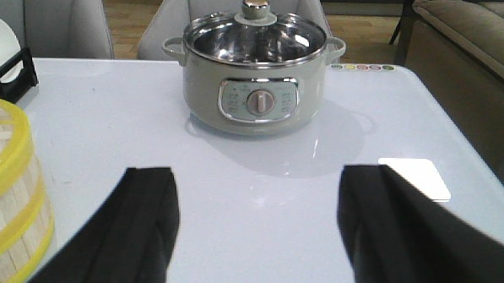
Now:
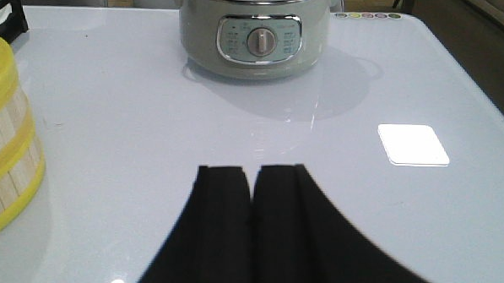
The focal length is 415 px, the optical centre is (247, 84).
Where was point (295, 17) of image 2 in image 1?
[292, 79]
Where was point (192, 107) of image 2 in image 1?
[194, 164]
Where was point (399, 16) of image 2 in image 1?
[393, 68]
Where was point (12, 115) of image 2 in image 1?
[27, 183]
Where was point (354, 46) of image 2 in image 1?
[350, 99]
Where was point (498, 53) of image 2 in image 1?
[491, 99]
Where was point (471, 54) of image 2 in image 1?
[465, 98]
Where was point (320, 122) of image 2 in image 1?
[316, 180]
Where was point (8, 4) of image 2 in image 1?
[20, 61]
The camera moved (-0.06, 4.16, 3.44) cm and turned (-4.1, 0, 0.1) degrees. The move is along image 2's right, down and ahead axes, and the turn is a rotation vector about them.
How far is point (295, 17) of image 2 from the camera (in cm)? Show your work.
Match in image 1: (292, 79)
Lens distortion: small
With the camera's turn undone = (292, 79) rotated by (4.1, 0, -0.1) degrees = (292, 49)
Shift in y = 49 - 17 = 32 px
Pixels from centre = 49 - 84 = -35 px
Depth = (focal length × move down - pixels from centre × move ahead) / shift = (415 × 4.16 - (-35) × 3.44) / 32 = (1726.4 - (-120.4)) / 32 = 1846.8 / 32 = 57.7 cm
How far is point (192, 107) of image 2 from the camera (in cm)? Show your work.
Match in image 1: (194, 164)
Lens distortion: small
With the camera's turn undone = (194, 164) rotated by (4.1, 0, -0.1) degrees = (195, 134)
Shift in y = 134 - 107 = 27 px
Pixels from centre = 134 - 84 = 50 px
Depth = (focal length × move down - pixels from centre × move ahead) / shift = (415 × 4.16 - 50 × 3.44) / 27 = (1726.4 - 172) / 27 = 1554.4 / 27 = 57.6 cm
